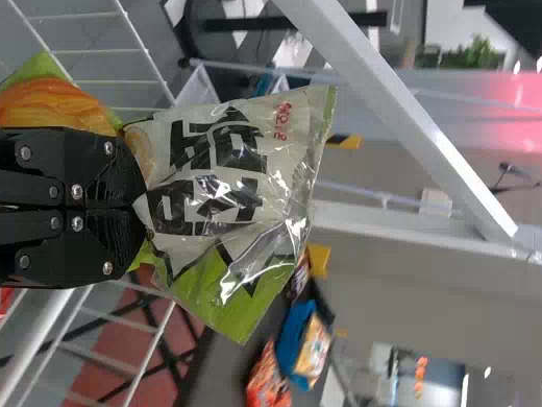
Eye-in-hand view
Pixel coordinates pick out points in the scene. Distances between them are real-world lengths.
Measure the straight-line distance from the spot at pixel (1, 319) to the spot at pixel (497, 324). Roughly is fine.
Around 161 cm.
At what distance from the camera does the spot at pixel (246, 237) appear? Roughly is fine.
Its depth is about 19 cm.
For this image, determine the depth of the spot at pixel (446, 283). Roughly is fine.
Maybe 141 cm.
